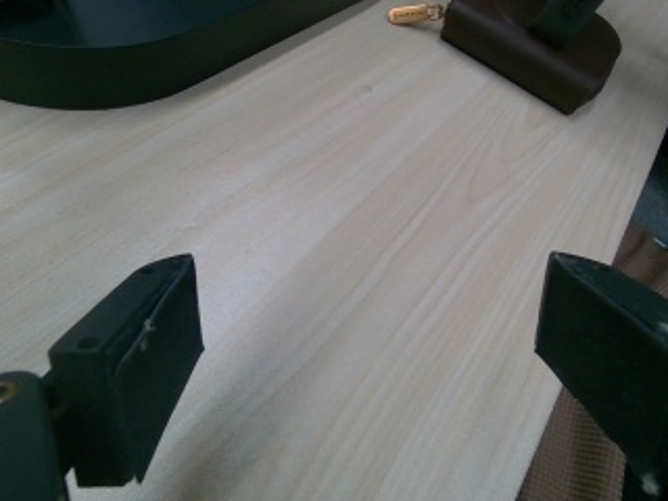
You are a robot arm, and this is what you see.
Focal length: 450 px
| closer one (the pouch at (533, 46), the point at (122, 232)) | the point at (122, 232) |
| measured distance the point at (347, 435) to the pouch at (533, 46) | 0.242 meters |
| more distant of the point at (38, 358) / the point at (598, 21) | the point at (598, 21) |
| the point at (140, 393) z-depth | 0.072 meters |
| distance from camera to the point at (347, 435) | 0.146 meters |
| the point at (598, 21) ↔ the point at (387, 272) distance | 0.247 meters |
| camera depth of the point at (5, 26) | 0.193 meters |
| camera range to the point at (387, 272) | 0.183 meters |
